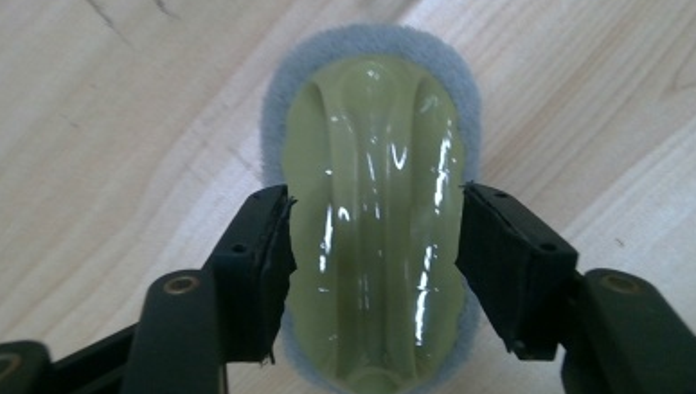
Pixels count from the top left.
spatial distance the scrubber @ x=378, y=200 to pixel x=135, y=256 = 0.123 m
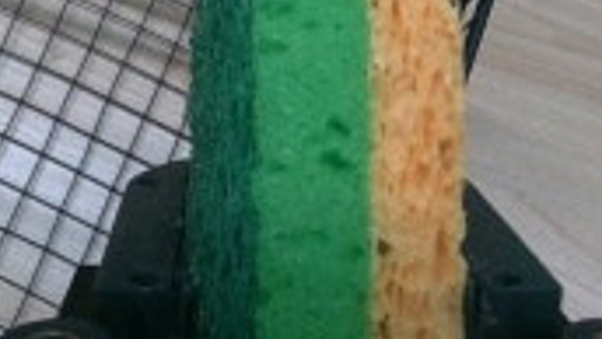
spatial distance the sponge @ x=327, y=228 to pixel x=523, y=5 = 0.211 m
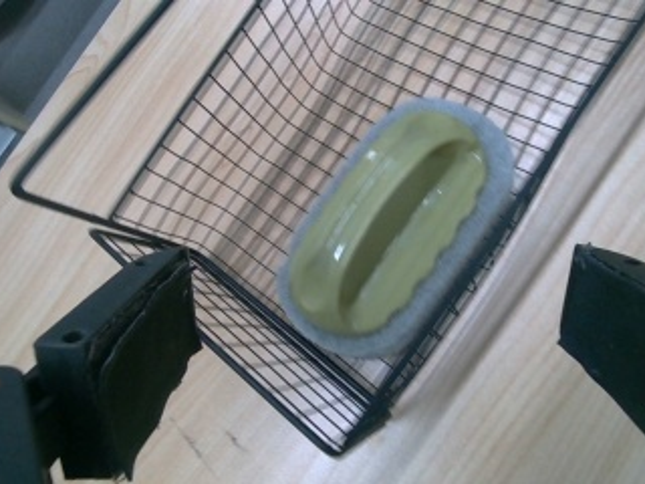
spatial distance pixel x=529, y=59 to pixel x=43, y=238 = 0.342 m
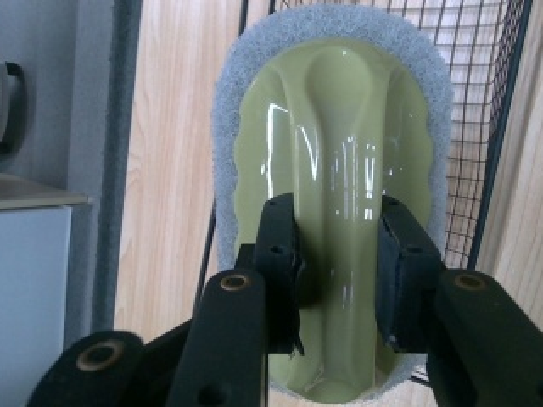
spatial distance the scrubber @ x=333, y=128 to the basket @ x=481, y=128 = 0.205 m
